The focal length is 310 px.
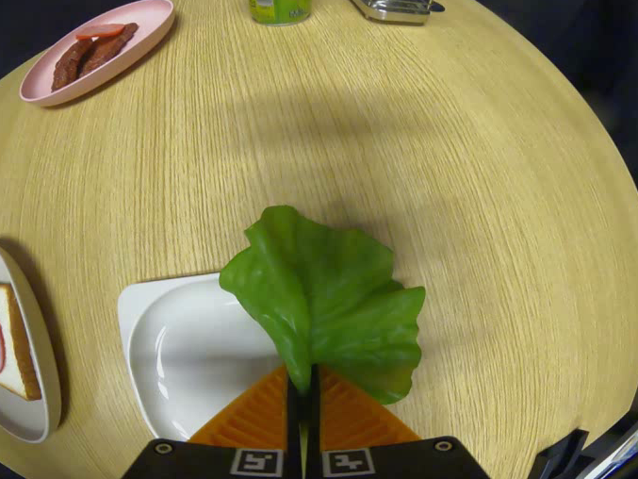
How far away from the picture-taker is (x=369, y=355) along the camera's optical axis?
13.9 cm

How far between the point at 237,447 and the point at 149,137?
233 millimetres

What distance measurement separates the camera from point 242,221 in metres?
0.183

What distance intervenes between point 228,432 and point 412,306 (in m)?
0.105

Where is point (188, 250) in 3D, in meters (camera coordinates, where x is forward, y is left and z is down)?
(0.177, 0.080, 0.007)

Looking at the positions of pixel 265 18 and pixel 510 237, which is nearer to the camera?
pixel 510 237

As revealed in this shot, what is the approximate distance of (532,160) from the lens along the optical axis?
0.203 metres

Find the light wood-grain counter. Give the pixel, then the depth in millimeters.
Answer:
(448, 174), 196 millimeters

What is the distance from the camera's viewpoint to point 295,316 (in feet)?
0.444

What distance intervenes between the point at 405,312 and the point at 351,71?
8.54 inches

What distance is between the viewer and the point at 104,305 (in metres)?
0.164

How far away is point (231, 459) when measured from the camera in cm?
6.1

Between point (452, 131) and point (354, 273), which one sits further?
point (452, 131)

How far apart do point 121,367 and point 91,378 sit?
3.2 cm

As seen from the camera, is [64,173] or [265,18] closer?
[64,173]

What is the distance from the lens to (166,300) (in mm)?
161

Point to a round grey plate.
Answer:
[19,420]

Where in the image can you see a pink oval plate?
[57, 85]

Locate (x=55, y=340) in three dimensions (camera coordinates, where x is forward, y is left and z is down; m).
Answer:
(0.153, 0.193, 0.085)

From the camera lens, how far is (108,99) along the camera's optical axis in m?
0.214

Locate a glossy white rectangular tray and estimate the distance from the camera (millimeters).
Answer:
[184, 344], 156 millimeters

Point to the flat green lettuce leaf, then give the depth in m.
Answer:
(327, 302), 0.141 m
